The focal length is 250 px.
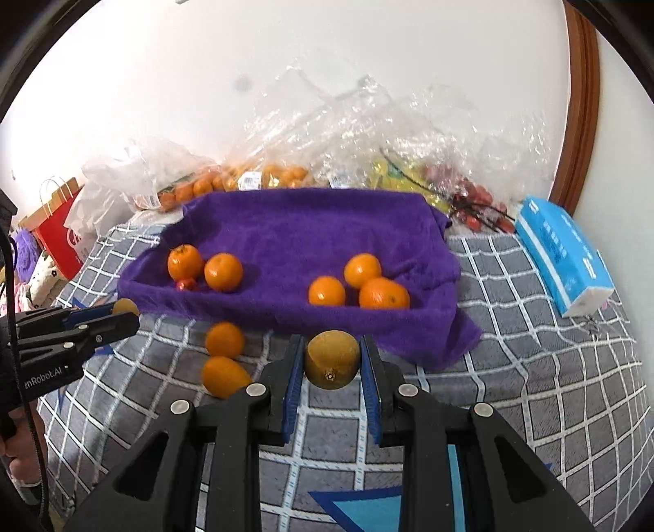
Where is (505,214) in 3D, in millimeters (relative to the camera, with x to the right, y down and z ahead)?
(264, -97, 307)

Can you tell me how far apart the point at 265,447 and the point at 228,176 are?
44.4 cm

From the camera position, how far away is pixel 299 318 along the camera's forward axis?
18.9 cm

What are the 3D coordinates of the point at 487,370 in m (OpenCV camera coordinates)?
(0.124, 0.073, 0.164)

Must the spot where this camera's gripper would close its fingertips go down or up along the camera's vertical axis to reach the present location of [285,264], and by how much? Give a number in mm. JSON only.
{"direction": "up", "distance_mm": 52}

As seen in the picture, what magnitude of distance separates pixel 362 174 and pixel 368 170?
0.01 meters

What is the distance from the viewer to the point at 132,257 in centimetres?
30.7

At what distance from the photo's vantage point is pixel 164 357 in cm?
19.0

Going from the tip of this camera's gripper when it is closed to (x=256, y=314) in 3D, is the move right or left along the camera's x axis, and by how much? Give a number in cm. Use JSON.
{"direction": "left", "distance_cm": 6.1}

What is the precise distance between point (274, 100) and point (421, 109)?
23.5 centimetres

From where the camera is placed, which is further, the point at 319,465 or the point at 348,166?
the point at 348,166

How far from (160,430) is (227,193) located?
36.3 cm

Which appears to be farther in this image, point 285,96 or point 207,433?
point 285,96

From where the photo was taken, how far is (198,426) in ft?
0.20

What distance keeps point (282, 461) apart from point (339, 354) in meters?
0.10

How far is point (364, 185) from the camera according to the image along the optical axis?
0.34 meters

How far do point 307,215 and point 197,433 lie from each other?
0.31 metres

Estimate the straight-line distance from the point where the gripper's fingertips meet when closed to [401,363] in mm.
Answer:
83

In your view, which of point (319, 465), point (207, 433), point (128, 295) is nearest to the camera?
point (207, 433)

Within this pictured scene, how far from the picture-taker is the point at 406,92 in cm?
33.8

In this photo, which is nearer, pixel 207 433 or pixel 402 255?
pixel 207 433

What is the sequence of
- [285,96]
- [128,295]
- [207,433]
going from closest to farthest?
[207,433]
[128,295]
[285,96]

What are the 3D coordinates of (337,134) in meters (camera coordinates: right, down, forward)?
(0.010, -0.232, 0.359)

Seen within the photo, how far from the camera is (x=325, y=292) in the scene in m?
0.21

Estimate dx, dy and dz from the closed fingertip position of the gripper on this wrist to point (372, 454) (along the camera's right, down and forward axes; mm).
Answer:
(26, 80, 6)

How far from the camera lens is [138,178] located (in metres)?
0.29

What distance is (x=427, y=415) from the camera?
6.4 centimetres
